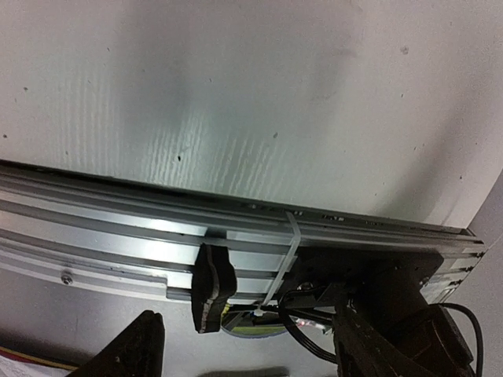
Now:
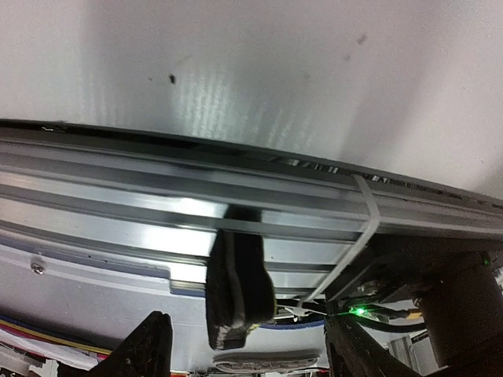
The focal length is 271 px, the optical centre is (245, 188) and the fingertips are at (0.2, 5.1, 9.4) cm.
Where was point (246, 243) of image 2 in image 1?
[218, 251]
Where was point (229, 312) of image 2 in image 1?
[210, 285]
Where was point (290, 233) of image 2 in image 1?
[244, 246]
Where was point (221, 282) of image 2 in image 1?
[204, 272]
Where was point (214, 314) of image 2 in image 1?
[202, 291]
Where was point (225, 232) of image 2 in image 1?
[205, 244]
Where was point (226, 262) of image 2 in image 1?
[207, 258]
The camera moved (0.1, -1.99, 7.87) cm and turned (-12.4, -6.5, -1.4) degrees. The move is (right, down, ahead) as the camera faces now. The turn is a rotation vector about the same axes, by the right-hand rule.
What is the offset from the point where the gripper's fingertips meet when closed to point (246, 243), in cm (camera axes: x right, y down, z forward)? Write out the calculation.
Same point in image 1: (218, 251)
Lens distortion: small
Corrected for the turn = (218, 251) rotated by (12.4, 6.5, 1.4) degrees = (248, 191)
Parallax in y = 191 − 243 = -52 px
Pixels from centre = 191 − 188 = 3 px
Depth = (focal length × move down − pixels from centre × move ahead) ÷ parallax = (271 × (-1.99) − 3 × 7.87) ÷ (-52) = (-539.29 − 23.61) ÷ (-52) = -562.9 ÷ (-52) = 10.8 cm
Right of the camera = (x − centre x) × depth ÷ focal length = (246 − 245) × 10.8 ÷ 271 = 0.0 cm
Down from the camera = (y − centre y) × depth ÷ focal length = (243 − 188) × 10.8 ÷ 271 = 2.2 cm
Offset = (right, down, depth) − fingertips = (0.0, 2.2, 10.8) − (0.2, 5.1, 9.4) = (-0.2, -2.9, 1.4) cm
Between the fingers? no
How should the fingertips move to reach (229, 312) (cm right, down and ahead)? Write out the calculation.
Same point in image 1: (210, 285)
Lens distortion: small
Corrected for the turn = (210, 285) rotated by (12.4, 6.5, 1.4) degrees = (240, 222)
Parallax in y = 222 − 312 = -90 px
Pixels from centre = 222 − 188 = 34 px
Depth = (focal length × move down − pixels from centre × move ahead) ÷ parallax = (271 × (-1.99) − 34 × 7.87) ÷ (-90) = (-539.29 − 267.58) ÷ (-90) = -806.87 ÷ (-90) = 9.0 cm
Right of the camera ≈ -0.6 cm
Down from the camera ≈ 4.4 cm
Offset = (right, down, depth) − fingertips = (-0.6, 4.4, 9.0) − (0.2, 5.1, 9.4) = (-0.8, -0.7, -0.4) cm
Between the fingers? yes
